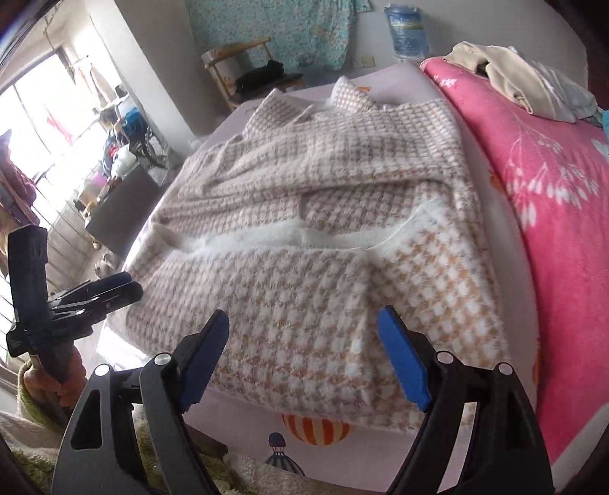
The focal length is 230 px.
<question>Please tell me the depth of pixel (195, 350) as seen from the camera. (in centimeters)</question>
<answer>7.7</answer>
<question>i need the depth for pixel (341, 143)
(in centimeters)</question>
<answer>24.4</answer>
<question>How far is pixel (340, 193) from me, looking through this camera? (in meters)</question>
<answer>0.236</answer>
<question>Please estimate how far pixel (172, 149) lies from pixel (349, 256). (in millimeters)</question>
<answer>1891</answer>
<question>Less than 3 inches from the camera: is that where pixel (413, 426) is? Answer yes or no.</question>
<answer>no</answer>
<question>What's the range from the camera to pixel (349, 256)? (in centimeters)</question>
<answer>17.5</answer>
